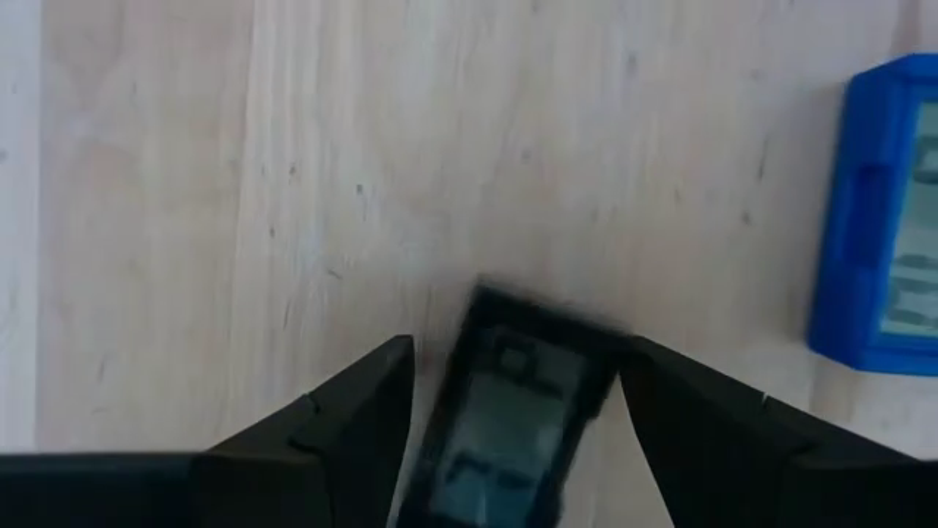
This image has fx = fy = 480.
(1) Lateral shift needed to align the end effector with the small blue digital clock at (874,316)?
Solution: Right: 7.4 centimetres
